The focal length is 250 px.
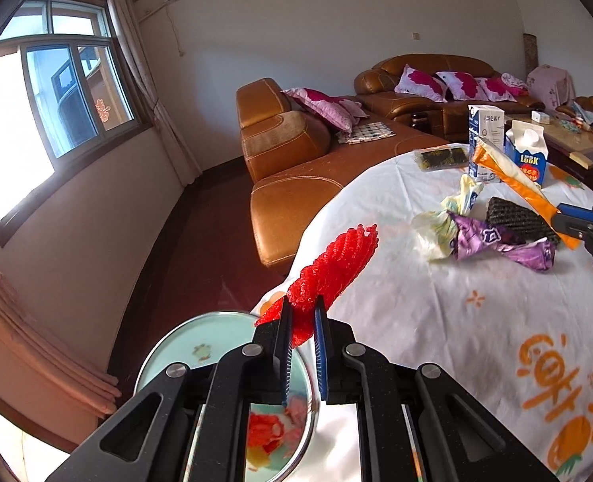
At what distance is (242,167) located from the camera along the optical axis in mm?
2594

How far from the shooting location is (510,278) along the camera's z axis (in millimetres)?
187

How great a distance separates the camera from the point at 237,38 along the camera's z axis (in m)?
1.78

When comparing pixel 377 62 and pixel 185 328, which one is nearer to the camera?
pixel 185 328

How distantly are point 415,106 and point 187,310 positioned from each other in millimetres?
2089

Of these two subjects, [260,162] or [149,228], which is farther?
[149,228]

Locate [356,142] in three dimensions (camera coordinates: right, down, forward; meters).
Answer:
(0.312, -0.514, 1.188)

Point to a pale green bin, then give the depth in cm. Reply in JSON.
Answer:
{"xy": [191, 355], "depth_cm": 29.0}

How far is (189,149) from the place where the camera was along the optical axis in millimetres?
2202

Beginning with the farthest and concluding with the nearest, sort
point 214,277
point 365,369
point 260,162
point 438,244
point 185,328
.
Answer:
point 214,277 > point 260,162 > point 185,328 > point 438,244 > point 365,369

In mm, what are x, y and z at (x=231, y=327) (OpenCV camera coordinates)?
(-81, 107, 283)

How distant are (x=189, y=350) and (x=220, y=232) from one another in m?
1.50

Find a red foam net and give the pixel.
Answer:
[334, 268]

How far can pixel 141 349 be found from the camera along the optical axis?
3.371ft

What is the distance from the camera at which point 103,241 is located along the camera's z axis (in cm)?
107.8

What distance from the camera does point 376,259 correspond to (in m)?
0.26

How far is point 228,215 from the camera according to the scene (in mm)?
1863

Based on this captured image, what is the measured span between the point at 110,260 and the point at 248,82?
205.6 cm

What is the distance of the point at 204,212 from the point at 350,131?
55.06 inches
